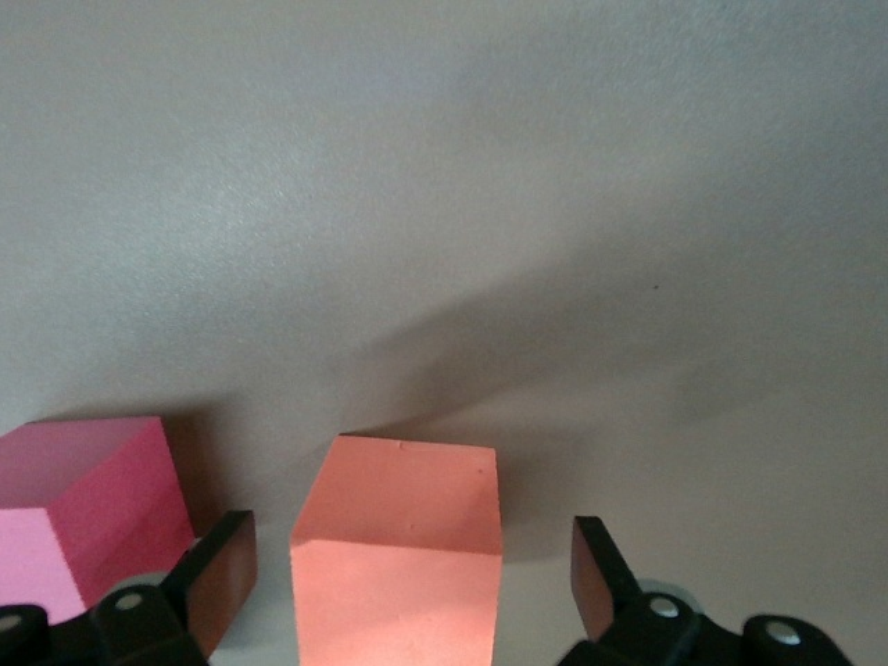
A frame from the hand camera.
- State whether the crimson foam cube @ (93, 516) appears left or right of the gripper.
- left
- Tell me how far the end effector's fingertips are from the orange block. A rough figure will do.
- around 1 cm
